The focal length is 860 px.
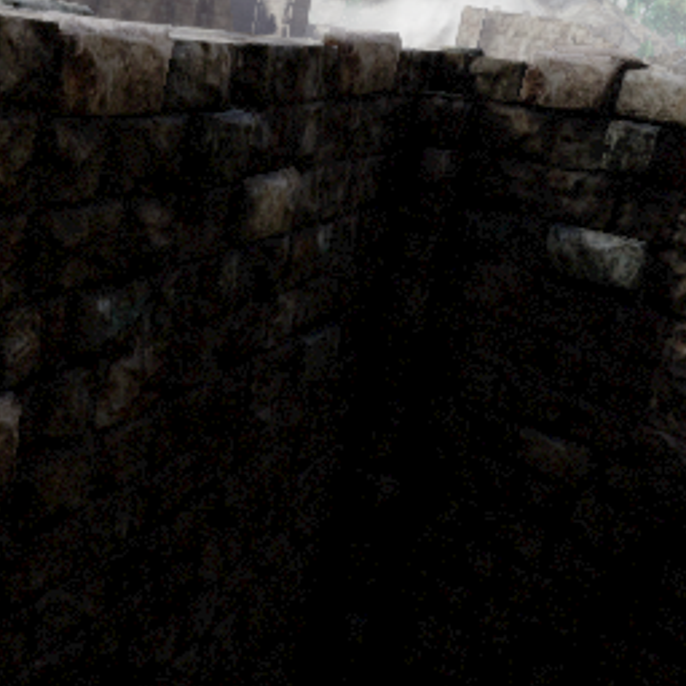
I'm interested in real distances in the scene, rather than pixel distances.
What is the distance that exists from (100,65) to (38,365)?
1351mm

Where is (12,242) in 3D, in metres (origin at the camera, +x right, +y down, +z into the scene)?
(-1.34, -0.41, 3.29)

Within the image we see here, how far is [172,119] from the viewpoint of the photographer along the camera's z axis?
154 inches

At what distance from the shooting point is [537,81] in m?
6.60

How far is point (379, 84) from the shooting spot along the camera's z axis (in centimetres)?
574

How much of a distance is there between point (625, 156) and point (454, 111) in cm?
127

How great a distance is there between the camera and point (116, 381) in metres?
4.29

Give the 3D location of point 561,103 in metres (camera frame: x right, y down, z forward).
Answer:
(1.61, -1.83, 6.56)

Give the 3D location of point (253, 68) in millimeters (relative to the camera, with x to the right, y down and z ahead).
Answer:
(-480, -1457, 4382)

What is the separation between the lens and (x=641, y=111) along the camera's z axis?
6.37 meters

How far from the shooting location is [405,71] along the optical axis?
6278 millimetres

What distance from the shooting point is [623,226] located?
262 inches

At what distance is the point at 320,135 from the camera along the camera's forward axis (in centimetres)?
534

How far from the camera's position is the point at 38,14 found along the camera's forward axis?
324cm
